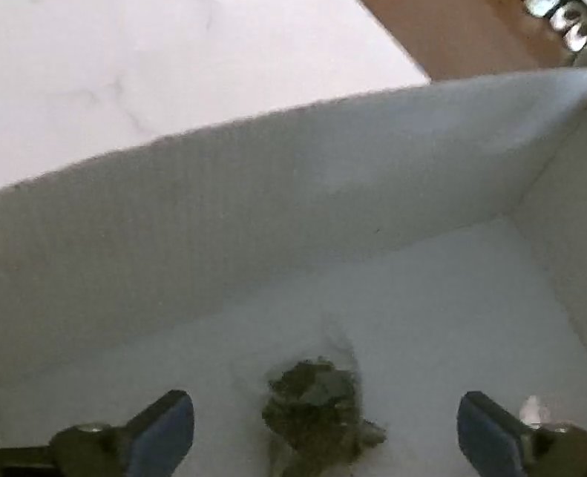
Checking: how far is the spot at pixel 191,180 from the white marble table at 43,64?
Around 0.205 m.
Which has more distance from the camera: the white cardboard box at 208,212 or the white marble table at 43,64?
The white marble table.
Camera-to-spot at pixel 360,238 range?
Around 0.236 m.
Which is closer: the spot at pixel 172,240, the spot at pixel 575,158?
The spot at pixel 172,240.
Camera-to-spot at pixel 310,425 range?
Around 0.192 m.
